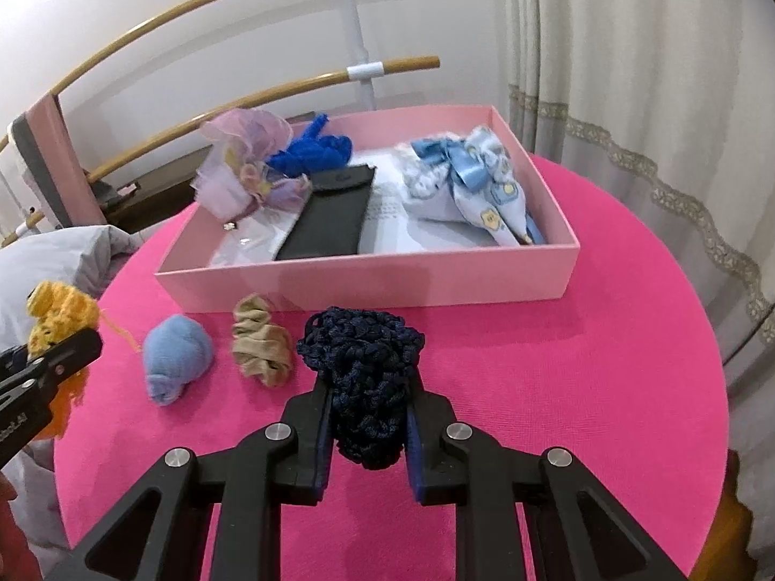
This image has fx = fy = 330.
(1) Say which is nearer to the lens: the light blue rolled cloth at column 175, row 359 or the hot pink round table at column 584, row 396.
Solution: The hot pink round table is nearer the lens.
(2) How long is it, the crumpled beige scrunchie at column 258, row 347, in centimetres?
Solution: Best guess, 5.1 centimetres.
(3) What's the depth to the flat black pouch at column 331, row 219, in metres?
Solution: Looks like 0.235 metres.
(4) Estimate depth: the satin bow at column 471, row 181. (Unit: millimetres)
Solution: 187 millimetres, roughly.
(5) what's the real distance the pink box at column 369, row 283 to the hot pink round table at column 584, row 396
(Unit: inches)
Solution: About 5.6 inches.
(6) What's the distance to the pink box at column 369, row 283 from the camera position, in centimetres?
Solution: 19.5 centimetres or so.
